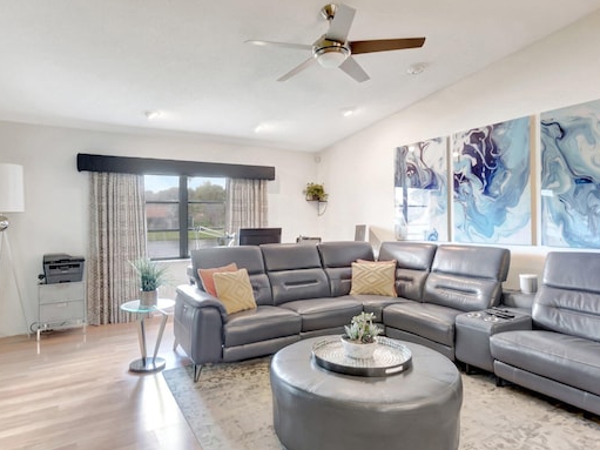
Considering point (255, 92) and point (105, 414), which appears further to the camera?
point (255, 92)

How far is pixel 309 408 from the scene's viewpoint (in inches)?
77.3

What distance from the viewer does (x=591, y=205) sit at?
10.8 feet

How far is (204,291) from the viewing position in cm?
356

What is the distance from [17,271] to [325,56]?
14.3 feet

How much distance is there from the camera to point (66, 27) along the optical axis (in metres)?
2.82

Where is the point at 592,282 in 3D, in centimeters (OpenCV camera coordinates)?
(229, 45, 298)

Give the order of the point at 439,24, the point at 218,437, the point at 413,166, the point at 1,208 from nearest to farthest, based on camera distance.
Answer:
the point at 218,437, the point at 439,24, the point at 1,208, the point at 413,166

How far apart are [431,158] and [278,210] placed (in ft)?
8.80

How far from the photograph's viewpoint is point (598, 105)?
325 centimetres

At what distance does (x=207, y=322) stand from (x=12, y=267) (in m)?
2.92

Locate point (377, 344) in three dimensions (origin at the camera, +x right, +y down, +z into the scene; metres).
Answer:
(0.53, 0.82, 2.59)

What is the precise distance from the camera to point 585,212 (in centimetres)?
332

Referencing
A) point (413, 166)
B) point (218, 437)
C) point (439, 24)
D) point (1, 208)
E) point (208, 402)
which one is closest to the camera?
point (218, 437)

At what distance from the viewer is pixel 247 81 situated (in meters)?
4.01

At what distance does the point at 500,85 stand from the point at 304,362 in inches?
139

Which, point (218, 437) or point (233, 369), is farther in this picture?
point (233, 369)

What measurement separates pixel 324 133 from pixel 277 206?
1432 mm

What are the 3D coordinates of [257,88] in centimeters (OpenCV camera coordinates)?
(-47, -151, 421)

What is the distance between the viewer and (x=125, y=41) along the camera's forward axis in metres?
3.07

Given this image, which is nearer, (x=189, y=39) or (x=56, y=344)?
(x=189, y=39)

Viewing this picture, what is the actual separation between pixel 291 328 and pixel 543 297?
2.17 m

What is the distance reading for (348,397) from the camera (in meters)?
1.91
